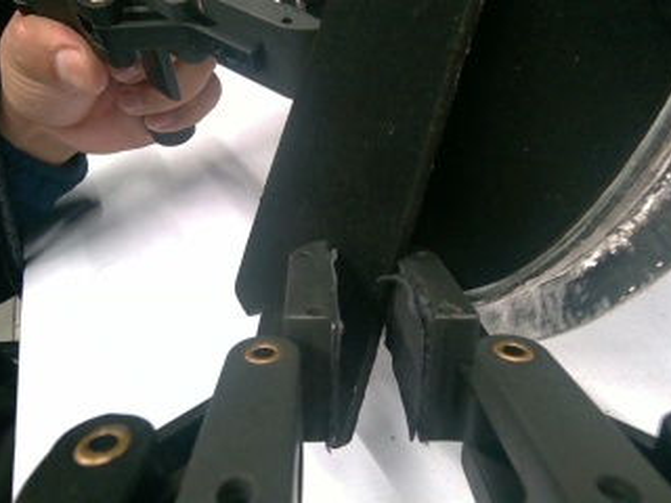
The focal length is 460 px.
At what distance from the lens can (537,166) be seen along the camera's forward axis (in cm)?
10.4

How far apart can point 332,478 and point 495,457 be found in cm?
7.9

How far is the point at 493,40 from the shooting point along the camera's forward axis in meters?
0.112

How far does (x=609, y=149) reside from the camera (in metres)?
0.095

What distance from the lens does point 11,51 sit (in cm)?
17.4

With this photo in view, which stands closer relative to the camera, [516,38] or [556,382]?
[556,382]

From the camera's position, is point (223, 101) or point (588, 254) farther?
point (223, 101)

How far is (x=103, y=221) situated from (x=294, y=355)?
0.828ft

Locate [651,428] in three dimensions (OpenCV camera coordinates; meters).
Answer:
(0.076, 0.043, 0.112)

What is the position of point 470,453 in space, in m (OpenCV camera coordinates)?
(0.021, 0.031, 0.071)

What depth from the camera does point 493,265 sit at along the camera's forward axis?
106 mm

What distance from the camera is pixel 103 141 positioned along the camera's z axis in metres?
0.237

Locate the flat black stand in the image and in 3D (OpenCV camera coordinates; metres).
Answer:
(370,179), at (0.007, -0.015, 0.095)

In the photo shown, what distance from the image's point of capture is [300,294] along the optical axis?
0.262 feet

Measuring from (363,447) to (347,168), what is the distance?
83 mm

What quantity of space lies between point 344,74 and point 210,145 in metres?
0.208

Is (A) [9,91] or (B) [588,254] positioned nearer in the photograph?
(B) [588,254]

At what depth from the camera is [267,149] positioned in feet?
0.853
